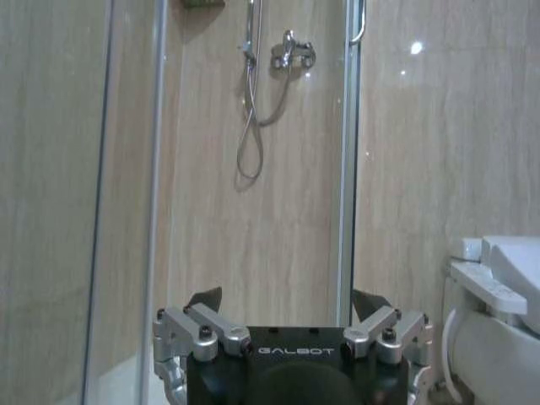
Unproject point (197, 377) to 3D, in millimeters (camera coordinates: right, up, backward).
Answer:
(-36, -60, -129)

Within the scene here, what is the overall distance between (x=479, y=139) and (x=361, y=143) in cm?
46.1

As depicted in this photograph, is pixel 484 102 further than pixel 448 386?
Yes

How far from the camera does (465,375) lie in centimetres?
87.9

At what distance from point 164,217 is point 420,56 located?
123.2 cm

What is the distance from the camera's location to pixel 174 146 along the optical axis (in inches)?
51.19

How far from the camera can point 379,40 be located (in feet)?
3.913

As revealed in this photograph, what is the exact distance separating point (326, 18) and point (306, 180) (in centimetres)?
57.3

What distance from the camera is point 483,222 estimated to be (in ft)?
3.477

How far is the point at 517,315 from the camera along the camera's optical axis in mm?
696

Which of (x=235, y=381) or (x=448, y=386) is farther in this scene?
(x=448, y=386)

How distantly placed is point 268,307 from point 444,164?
0.845m

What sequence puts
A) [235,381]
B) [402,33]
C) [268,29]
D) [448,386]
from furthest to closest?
[268,29]
[402,33]
[448,386]
[235,381]

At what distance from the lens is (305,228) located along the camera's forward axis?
117.0 cm

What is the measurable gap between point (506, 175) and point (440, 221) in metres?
0.279

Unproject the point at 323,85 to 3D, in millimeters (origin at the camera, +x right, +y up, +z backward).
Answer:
(221, 407, -1221)

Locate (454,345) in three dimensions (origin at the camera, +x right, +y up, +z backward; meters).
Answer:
(0.601, -0.346, -0.906)

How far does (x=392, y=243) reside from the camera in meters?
1.111

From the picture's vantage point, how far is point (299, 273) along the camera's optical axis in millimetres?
1153

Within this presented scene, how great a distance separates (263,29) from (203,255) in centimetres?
83.8

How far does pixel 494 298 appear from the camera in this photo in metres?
0.653

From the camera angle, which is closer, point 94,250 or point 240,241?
point 94,250

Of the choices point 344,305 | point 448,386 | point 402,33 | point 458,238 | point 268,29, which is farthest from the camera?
point 268,29
